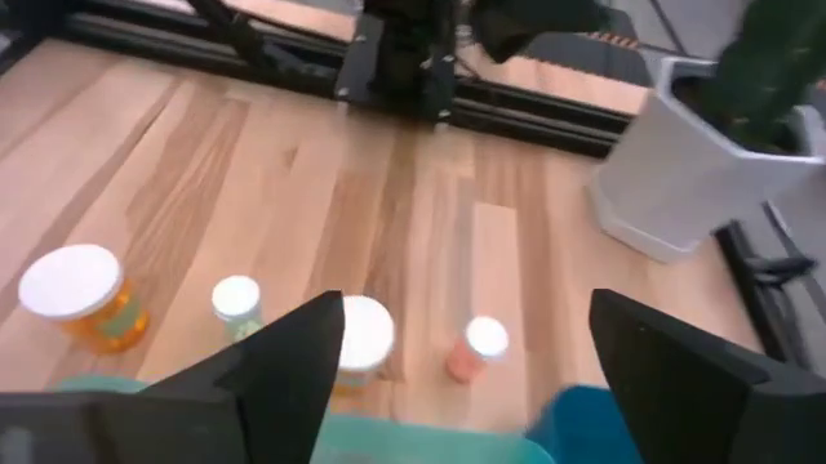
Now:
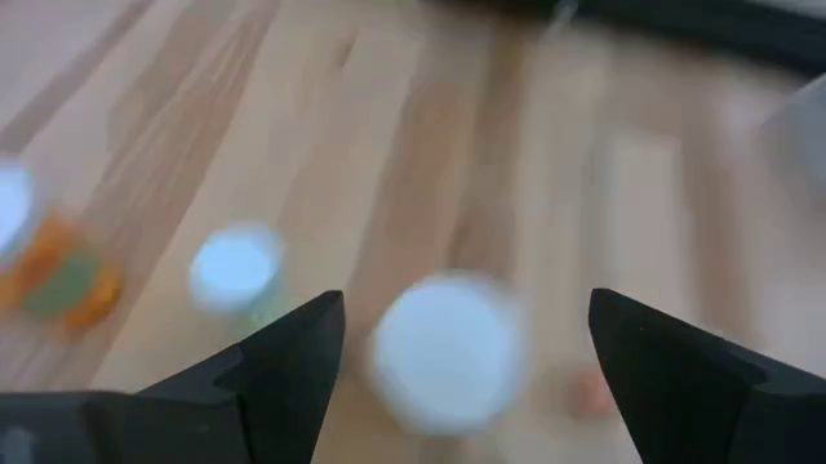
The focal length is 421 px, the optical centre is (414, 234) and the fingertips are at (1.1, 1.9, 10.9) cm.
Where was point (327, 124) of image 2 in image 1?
[282, 207]
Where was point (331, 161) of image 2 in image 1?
[286, 232]
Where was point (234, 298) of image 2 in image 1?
[231, 320]
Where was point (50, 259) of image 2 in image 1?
[119, 303]
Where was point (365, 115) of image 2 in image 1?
[308, 199]
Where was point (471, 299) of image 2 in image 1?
[378, 312]
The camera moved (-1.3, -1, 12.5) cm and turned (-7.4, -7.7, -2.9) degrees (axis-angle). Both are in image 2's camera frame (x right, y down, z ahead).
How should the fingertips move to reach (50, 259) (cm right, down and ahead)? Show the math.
Same point in image 1: (119, 303)
Lens distortion: small
Corrected for the turn = (119, 303) rotated by (7.4, 7.7, 2.9) degrees = (197, 232)
Disparity in x = 197 - 50 = 147 px
Pixels from centre = 197 - 414 = -217 px
Depth = (focal length × move right - pixels from centre × move ahead) / disparity = (421 × (-1.3) - (-217) × 12.5) / 147 = (-547.3 - (-2712.5)) / 147 = 2165.2 / 147 = 14.7 cm
Right of the camera ≈ -12.9 cm
Down from the camera ≈ 0.9 cm
Offset = (right, down, depth) - fingertips = (-12.9, 0.9, 14.7) - (1.1, 1.9, 10.9) = (-14.0, -1.0, 3.8) cm
Between the fingers? no
